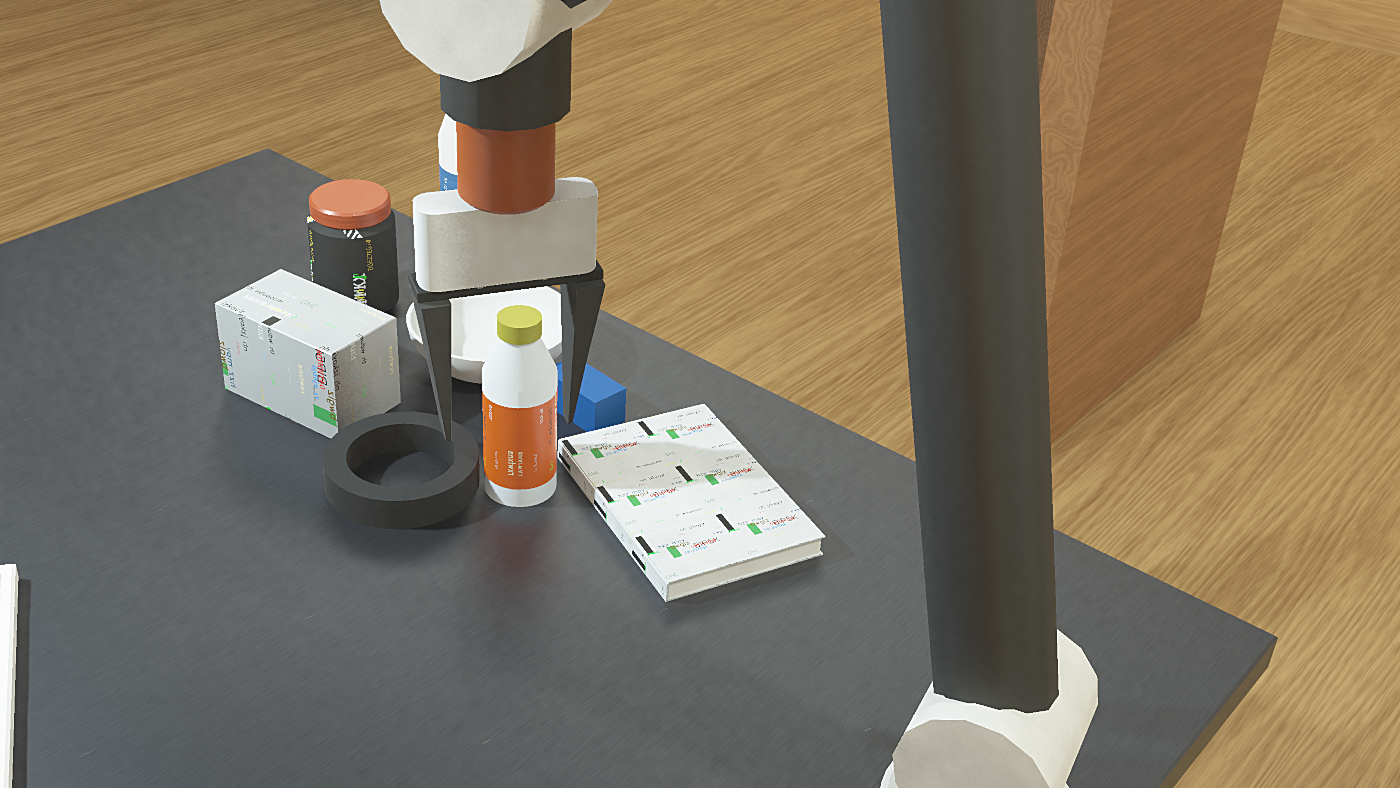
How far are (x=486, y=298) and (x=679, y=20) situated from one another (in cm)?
275.1

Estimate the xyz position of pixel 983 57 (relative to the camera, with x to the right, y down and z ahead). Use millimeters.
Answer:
(113, -134, 641)

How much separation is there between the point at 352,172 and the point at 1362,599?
1967 mm

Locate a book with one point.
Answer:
(688, 501)

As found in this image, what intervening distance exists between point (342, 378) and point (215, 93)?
2.464 metres

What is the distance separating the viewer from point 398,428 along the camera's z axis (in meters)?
1.158

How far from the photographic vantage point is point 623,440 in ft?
3.834

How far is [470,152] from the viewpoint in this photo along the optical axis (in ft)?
2.571

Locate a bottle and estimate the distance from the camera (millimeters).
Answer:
(519, 411), 1078 millimeters

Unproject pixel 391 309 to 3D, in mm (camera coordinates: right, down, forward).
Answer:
(-256, -70, 1335)

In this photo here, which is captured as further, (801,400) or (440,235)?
(801,400)

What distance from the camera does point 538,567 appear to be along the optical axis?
106.8 cm

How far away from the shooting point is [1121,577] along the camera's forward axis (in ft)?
3.592

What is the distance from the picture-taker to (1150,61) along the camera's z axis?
2183 mm

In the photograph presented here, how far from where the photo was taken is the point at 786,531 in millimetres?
1090

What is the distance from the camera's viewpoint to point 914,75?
0.653 meters

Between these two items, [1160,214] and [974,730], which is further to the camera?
[1160,214]

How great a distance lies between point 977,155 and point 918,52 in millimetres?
49

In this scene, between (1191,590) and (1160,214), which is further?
(1160,214)
